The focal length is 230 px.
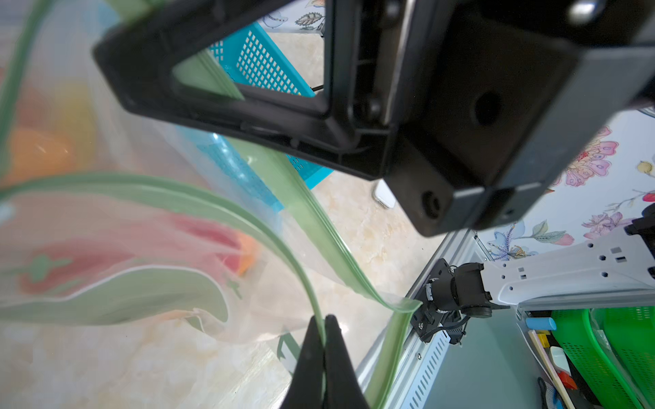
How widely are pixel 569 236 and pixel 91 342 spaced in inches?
36.57

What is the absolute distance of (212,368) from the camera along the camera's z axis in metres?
0.295

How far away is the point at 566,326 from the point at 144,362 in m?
0.934

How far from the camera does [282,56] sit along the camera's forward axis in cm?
42.5

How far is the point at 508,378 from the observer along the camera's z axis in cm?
55.0

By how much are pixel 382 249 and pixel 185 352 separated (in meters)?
0.388

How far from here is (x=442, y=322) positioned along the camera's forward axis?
47.9cm

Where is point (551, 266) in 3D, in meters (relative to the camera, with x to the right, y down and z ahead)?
(0.314, 0.087, 0.318)

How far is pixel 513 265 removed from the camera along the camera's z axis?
1.189ft

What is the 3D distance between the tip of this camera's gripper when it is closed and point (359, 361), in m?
0.369

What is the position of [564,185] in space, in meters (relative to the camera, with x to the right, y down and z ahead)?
(0.568, -0.030, 0.542)

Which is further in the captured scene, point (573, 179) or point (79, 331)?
point (573, 179)

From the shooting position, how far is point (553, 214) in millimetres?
579

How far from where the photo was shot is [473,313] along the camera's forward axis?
0.413m

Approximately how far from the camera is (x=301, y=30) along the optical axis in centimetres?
73.1

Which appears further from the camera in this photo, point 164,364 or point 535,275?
point 535,275

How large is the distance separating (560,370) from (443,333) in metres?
0.428

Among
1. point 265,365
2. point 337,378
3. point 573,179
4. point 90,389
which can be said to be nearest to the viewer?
point 337,378

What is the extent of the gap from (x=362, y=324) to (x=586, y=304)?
1.975 ft

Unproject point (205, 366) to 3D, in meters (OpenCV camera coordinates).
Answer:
(-0.152, 0.201, 0.293)

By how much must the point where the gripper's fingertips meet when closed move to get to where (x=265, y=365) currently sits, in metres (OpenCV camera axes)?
(-0.083, 0.170, 0.230)

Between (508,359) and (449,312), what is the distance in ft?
0.905

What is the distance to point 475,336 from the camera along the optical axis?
21.66 inches

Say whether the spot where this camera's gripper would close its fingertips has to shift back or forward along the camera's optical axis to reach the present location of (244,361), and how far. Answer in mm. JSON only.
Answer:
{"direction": "forward", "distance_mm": 220}

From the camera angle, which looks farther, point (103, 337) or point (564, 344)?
point (564, 344)

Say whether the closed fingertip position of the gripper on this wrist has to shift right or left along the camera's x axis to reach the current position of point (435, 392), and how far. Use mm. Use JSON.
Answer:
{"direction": "right", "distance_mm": 214}

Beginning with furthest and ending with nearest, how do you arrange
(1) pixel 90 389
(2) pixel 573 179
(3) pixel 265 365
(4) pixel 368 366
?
1. (2) pixel 573 179
2. (4) pixel 368 366
3. (3) pixel 265 365
4. (1) pixel 90 389
